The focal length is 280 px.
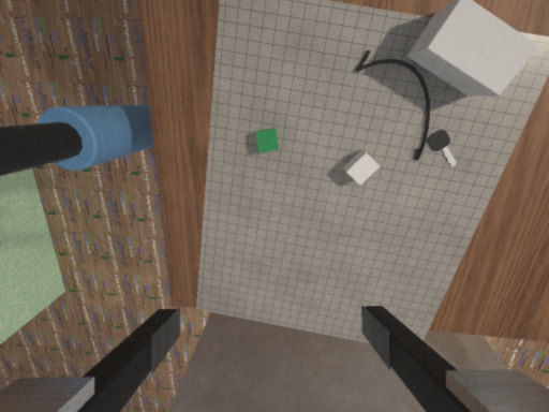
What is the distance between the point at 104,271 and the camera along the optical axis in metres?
1.603

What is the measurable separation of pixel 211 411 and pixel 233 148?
526 mm

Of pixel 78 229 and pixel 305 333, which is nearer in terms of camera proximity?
pixel 305 333

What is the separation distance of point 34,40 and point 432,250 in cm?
166.7

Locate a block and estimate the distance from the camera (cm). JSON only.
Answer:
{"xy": [361, 166], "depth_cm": 37.1}

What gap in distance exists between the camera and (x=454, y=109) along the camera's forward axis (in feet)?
1.187

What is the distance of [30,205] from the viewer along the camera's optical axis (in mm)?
1414

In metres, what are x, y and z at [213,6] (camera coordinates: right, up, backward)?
(-0.074, 0.244, -0.346)

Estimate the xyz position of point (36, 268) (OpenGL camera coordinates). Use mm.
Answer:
(-1243, -328, -1475)

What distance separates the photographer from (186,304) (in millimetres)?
515

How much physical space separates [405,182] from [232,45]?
0.978ft

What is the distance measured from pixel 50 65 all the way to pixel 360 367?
5.394 feet

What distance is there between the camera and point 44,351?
1.885 metres

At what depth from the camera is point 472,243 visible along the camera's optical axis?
16.66 inches

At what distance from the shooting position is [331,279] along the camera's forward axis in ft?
1.534

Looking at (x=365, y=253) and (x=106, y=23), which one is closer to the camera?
(x=365, y=253)

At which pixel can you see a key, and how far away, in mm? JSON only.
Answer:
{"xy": [442, 145], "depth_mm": 375}

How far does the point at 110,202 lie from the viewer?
144.1 centimetres

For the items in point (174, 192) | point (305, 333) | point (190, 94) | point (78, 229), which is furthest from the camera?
point (78, 229)
